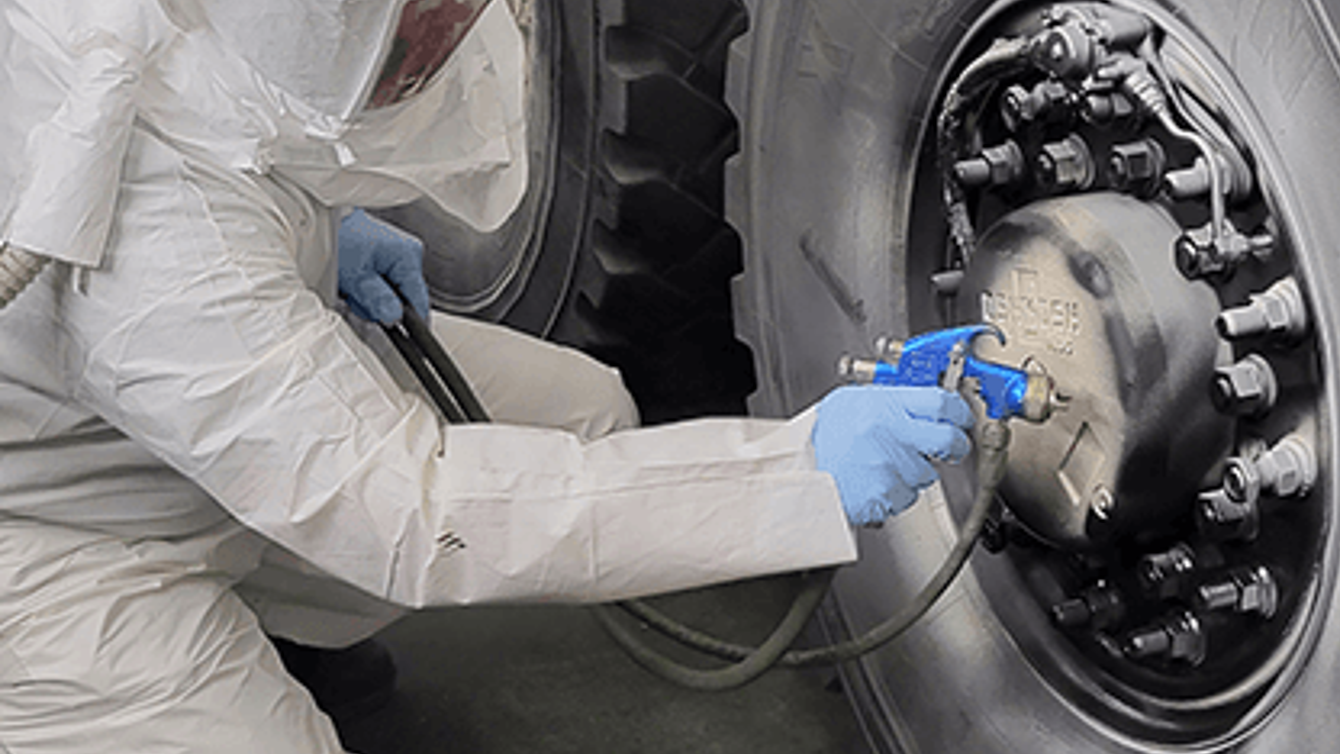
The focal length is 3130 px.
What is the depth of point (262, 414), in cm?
219.9
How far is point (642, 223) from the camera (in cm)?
269.6
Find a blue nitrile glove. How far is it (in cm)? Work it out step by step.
Position in the image: (887, 446)
Edge pixels: (819, 468), (967, 407)
Size in the image = √((967 - 819)² + (468 - 407)²) = 160 px
True size ≈ 11.1 cm
Depth = focal length × true size / size in the image = 3130 × 11.1 / 160 = 217.1 cm
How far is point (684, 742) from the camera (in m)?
2.630
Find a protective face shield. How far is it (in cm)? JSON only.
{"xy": [442, 24], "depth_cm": 221.2}
